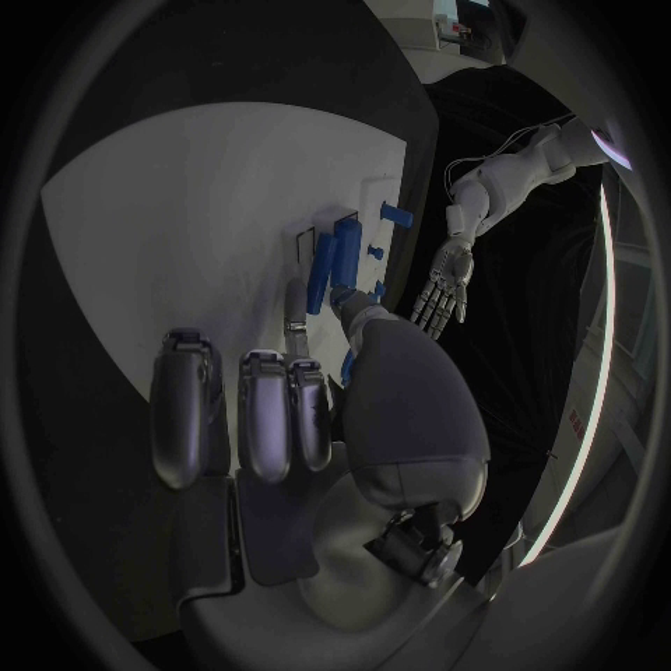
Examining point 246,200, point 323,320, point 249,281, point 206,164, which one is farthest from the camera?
point 323,320

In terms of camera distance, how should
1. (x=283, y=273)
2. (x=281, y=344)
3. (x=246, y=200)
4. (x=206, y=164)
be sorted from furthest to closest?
(x=281, y=344) → (x=283, y=273) → (x=246, y=200) → (x=206, y=164)

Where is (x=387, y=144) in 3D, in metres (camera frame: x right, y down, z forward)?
(0.074, -0.197, 0.191)

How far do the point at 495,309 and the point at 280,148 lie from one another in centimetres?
96.5

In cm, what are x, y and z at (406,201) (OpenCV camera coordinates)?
(16.6, -23.3, 35.7)

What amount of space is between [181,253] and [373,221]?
0.216m

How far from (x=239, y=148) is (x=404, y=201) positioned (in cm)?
37.9

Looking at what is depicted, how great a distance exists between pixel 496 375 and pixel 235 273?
1044mm

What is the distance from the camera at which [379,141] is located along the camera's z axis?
6.82 inches

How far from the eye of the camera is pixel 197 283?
81 millimetres

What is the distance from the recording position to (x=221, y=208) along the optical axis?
0.253 ft

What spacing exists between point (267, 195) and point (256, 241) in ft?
0.076

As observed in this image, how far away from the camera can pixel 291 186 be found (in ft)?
0.353

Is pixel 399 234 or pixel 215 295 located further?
pixel 399 234

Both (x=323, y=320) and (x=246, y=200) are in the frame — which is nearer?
(x=246, y=200)

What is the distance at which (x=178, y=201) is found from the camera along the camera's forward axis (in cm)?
5.8

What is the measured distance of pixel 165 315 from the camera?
7.0cm

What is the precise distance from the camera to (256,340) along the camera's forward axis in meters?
0.132

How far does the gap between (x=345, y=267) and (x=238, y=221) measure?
0.300ft

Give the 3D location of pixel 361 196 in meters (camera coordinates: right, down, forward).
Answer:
(0.033, -0.119, 0.182)

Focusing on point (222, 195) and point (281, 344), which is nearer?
point (222, 195)

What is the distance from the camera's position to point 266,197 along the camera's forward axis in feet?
0.315

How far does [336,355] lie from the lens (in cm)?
29.2
